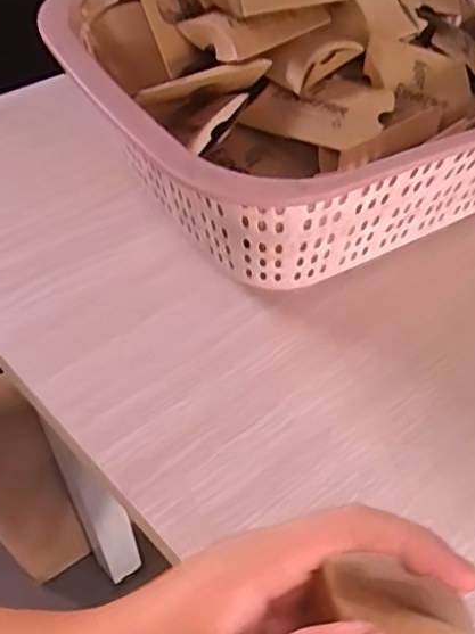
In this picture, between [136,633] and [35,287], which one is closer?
[136,633]

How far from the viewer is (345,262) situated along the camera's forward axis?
42.9cm

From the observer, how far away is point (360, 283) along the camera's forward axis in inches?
17.39

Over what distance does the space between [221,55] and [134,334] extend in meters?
0.179

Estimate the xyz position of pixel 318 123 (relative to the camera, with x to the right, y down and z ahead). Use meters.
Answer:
(0.048, -0.113, 0.411)

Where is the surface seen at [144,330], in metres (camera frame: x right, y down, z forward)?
(-0.056, 0.009, 0.417)

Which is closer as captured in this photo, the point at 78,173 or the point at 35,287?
the point at 35,287

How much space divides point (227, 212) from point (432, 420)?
6.36 inches

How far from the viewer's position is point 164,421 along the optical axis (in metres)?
0.373

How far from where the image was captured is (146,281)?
44.9cm

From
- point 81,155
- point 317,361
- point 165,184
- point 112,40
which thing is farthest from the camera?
point 81,155

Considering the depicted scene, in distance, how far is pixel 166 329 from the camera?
0.419 meters

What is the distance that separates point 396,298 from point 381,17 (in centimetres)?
18.5

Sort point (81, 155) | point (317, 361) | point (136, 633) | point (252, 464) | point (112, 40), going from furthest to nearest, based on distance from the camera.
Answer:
point (81, 155), point (112, 40), point (317, 361), point (252, 464), point (136, 633)

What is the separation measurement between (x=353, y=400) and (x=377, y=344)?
0.045 metres

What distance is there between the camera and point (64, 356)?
403mm

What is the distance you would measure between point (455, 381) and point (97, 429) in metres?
0.204

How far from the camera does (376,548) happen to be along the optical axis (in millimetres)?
215

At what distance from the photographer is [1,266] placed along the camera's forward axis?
45.4 cm

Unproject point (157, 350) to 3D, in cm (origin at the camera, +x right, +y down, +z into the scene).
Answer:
(-4.7, 2.0, 40.7)

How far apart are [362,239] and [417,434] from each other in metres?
0.126

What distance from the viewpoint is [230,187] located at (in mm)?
341
